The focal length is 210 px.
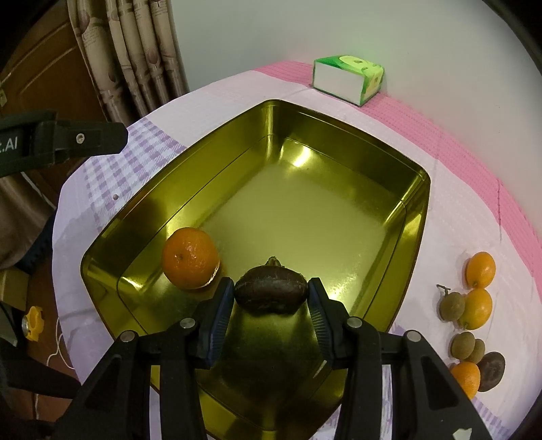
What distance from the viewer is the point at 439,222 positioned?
0.168 metres

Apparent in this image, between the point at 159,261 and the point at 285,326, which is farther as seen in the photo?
the point at 159,261

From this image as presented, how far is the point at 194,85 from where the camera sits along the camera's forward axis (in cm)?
78.1

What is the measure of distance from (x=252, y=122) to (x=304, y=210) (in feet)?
0.336

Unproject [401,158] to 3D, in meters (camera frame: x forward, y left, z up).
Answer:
(0.147, -0.115, 0.062)

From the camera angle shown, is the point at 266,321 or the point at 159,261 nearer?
the point at 266,321

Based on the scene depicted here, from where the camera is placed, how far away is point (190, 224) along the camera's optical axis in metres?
0.168

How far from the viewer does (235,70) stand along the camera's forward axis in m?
0.560

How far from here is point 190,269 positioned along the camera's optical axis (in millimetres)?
120

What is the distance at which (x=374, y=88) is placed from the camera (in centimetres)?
28.4

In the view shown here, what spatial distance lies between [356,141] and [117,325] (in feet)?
0.773

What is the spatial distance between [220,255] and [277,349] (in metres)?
0.081

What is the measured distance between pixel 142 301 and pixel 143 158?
6.97 inches

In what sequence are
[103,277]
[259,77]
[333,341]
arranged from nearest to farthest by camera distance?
[333,341] → [103,277] → [259,77]

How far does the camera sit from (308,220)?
0.169m

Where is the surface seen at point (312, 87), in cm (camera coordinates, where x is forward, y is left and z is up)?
(30.6, -7.7, 25.4)

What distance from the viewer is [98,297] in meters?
0.098

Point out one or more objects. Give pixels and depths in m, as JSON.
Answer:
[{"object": "dark brown fruit", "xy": [271, 293], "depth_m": 0.098}, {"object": "gold metal tin", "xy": [412, 217], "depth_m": 0.143}]
